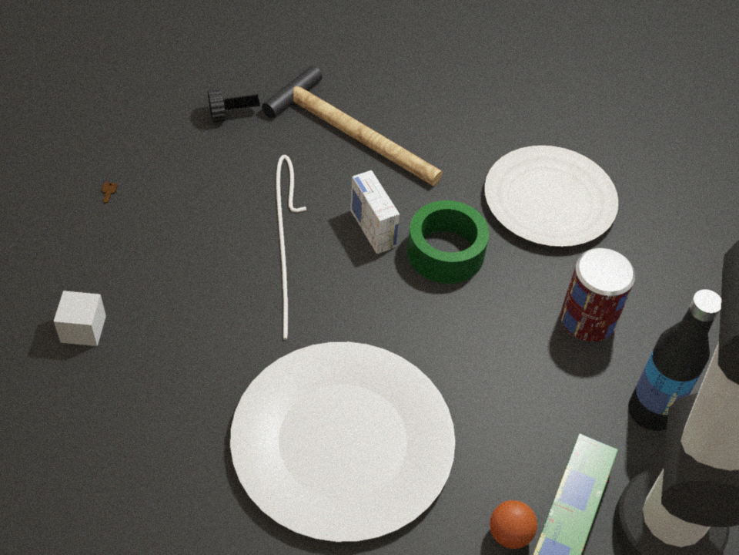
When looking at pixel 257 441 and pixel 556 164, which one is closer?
pixel 257 441

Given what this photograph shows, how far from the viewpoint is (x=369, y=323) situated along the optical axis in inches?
54.57

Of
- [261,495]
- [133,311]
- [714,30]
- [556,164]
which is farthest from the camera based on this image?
[714,30]

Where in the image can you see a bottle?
(674, 363)

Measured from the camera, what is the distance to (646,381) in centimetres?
125.9

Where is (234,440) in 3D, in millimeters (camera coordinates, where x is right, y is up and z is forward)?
(-160, -192, 1258)

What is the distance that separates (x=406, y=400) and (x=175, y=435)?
28.2 cm

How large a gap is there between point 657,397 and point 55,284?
778 millimetres

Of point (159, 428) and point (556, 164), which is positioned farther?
point (556, 164)

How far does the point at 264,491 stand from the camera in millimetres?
1222

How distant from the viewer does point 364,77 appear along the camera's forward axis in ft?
5.48

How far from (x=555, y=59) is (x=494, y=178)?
0.30 m

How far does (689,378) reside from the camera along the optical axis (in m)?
1.21

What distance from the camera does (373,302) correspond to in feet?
4.62

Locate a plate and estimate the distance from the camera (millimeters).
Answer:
(342,442), 1275 millimeters

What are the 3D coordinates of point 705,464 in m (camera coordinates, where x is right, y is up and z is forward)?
(0.330, -0.183, 1.044)

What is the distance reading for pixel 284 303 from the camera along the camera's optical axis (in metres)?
1.39

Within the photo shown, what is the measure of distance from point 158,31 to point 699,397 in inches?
42.71

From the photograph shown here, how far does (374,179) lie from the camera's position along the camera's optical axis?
4.731 ft
